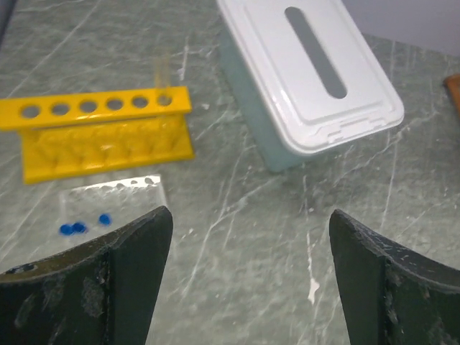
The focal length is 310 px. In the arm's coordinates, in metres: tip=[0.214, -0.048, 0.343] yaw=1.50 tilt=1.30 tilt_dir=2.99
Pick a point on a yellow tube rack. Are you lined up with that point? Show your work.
Yellow tube rack: pixel (97, 132)
Spot straight below the gripper: (190, 271)
Gap right in the image ~ -0.159 m
Gap up in the image ~ 0.192 m
Image right, in the arm's axes = (cos(yaw), sin(yaw)) = (cos(1.50), sin(1.50)) = (0.071, 0.997)
Image up, in the arm's axes = (-sin(yaw), cos(yaw)) = (-0.997, 0.071)
Move = gap right * image right + gap up * image up = -0.159 * (0.071, 0.997) + 0.192 * (-0.997, 0.071) = (-0.203, -0.145) m
New position = tip + move = (0.214, -0.048) + (-0.203, -0.145) = (0.011, -0.193) m
Distance to move = sqrt((-0.203)**2 + (-0.145)**2) = 0.249 m
Lined up (within 0.02 m)? 0.249 >= 0.02, so no
